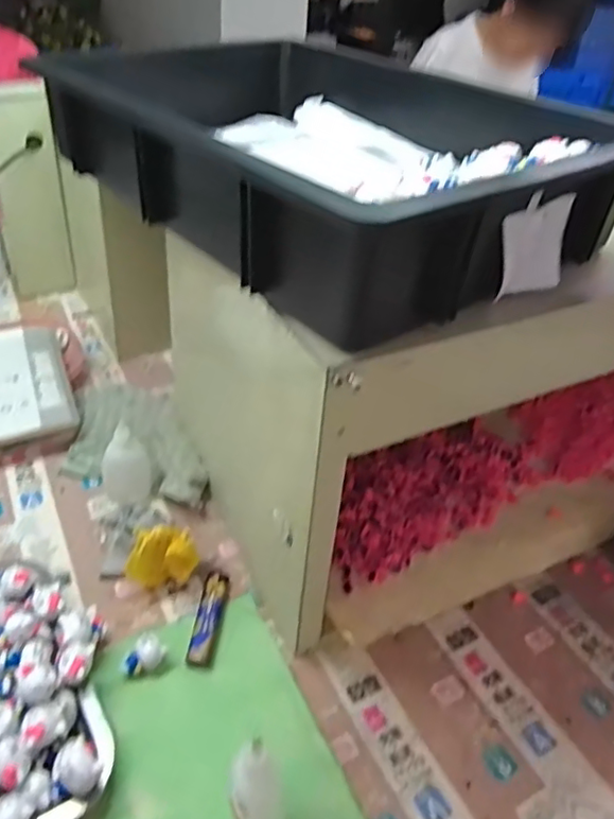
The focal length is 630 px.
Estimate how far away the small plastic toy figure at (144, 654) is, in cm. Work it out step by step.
Endpoints: (158, 638), (127, 678)
Physical size ≈ 3.8 cm
Size in the image = √((158 - 127)² + (678 - 638)²) = 51 px
Distance = focal length · physical size / size in the image = 630 · 3.8 / 51 = 46.9 cm
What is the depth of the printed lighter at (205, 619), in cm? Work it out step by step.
Endpoints: (220, 570), (195, 668)
Physical size ≈ 8.2 cm
Size in the image = √((220 - 195)² + (668 - 570)²) = 101 px
Distance = focal length · physical size / size in the image = 630 · 8.2 / 101 = 51.1 cm
